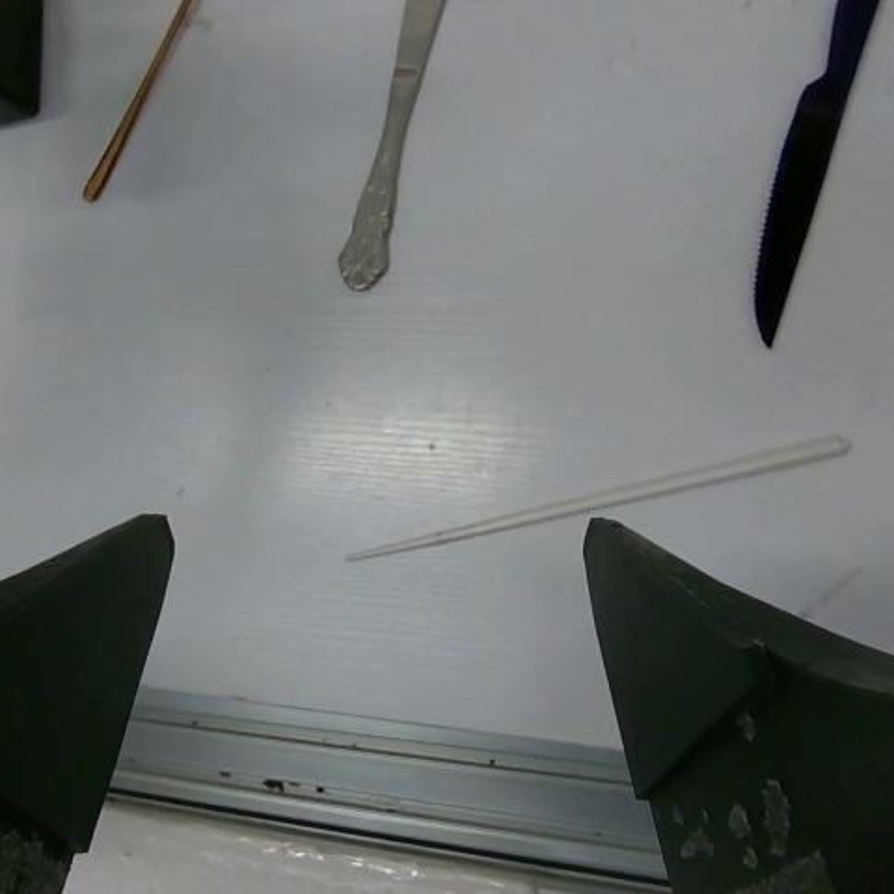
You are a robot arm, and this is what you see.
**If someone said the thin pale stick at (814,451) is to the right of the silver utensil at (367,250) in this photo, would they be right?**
yes

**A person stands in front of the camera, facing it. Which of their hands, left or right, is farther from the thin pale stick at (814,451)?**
right

